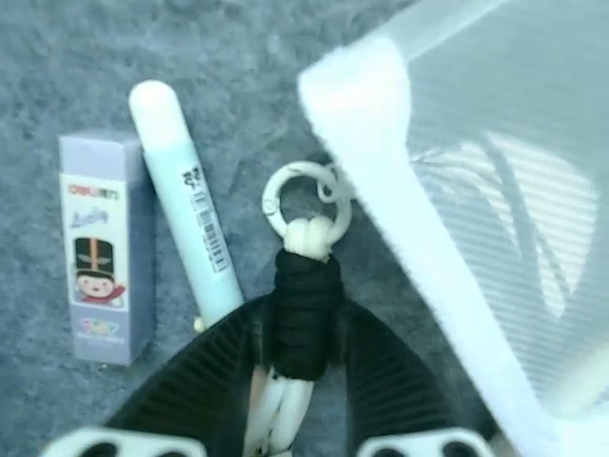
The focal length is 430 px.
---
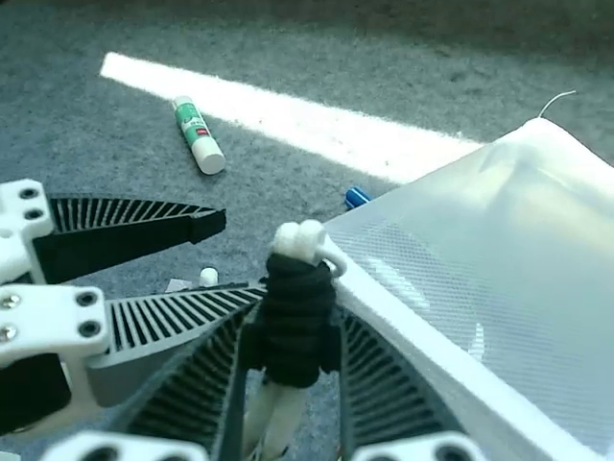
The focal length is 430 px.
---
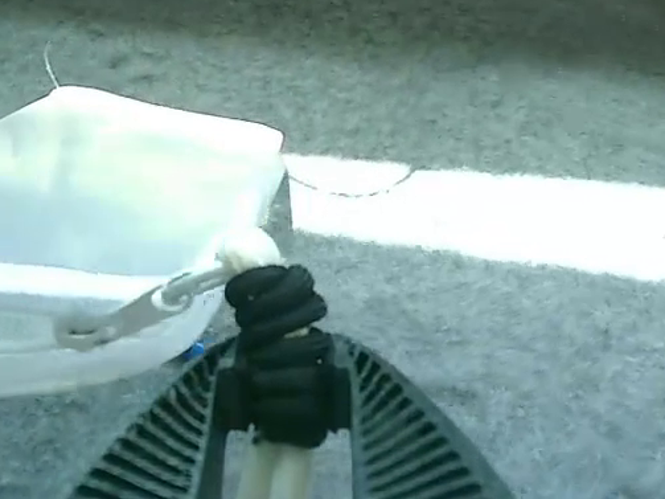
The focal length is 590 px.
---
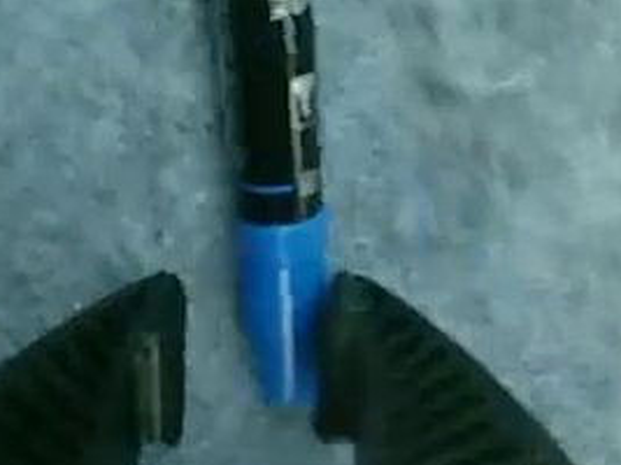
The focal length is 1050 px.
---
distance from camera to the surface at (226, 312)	12.9 cm.
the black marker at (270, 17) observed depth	10.8 cm.
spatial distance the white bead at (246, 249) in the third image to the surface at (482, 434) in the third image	16.4 cm.
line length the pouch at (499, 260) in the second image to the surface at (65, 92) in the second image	41.6 cm.
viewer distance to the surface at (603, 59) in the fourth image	11.8 cm.
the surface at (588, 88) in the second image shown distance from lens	31.6 cm.
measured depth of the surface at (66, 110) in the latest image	11.6 cm.
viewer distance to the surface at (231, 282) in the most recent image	12.7 cm.
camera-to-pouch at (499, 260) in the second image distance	25.4 cm.
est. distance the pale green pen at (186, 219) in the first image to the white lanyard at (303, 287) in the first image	3.3 cm.
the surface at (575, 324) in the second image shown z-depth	22.7 cm.
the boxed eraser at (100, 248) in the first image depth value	10.3 cm.
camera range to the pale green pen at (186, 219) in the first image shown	10.3 cm.
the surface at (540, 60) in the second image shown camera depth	33.9 cm.
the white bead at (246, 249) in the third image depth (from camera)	12.2 cm.
